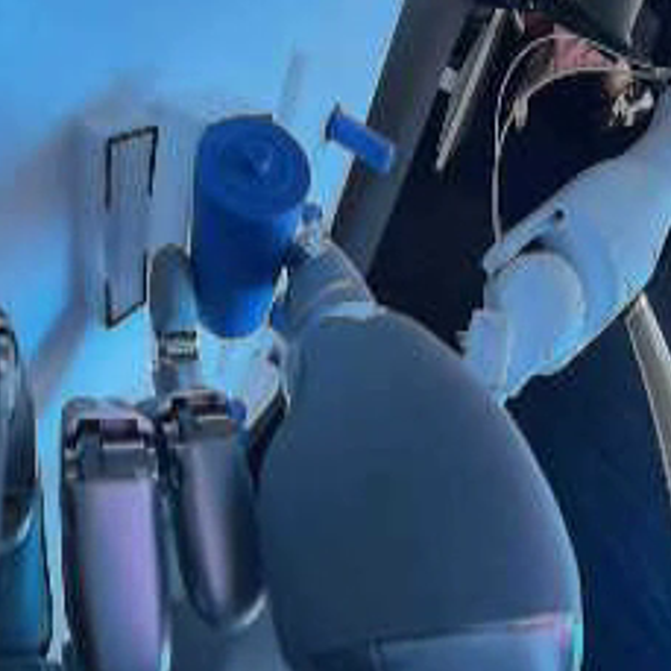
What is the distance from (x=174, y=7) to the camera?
0.097 metres

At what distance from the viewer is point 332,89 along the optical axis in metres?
0.225

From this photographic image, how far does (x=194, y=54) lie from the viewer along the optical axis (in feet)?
0.377

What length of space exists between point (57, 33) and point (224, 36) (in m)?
0.067

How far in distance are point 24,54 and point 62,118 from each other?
1.9 centimetres

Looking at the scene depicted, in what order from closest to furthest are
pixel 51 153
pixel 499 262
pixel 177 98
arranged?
pixel 51 153
pixel 177 98
pixel 499 262

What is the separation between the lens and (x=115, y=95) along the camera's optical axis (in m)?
0.093

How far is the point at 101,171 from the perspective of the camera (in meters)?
0.091

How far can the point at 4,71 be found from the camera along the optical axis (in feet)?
0.196

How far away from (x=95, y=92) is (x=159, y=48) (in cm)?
2.5

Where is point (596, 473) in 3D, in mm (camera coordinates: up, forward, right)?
(-436, 1444, 1108)

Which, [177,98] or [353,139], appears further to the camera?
[353,139]

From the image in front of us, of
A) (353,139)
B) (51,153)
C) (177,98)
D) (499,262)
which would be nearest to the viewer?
(51,153)

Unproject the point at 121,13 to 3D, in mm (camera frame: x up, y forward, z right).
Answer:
(71, 82, -54)

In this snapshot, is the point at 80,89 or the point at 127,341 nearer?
the point at 80,89

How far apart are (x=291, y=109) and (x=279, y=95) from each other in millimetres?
17

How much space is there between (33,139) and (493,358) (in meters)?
0.320

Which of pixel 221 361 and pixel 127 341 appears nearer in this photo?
pixel 127 341

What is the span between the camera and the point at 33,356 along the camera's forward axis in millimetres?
103

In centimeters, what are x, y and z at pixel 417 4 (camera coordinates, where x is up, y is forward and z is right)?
(24.0, 31.5, 8.4)

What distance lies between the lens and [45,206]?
0.284ft

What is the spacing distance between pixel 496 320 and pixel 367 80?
18.4 cm

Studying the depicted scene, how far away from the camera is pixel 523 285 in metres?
0.323
